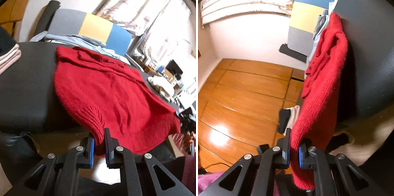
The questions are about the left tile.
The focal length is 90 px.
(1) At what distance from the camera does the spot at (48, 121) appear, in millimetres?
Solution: 175 millimetres.
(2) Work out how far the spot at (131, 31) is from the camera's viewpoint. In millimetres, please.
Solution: 1120 millimetres.
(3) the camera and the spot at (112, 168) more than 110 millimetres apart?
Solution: No.
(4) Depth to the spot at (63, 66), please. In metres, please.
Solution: 0.291 metres.
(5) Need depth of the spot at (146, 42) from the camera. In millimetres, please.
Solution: 1257 millimetres.
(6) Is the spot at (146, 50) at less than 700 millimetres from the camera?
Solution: No.
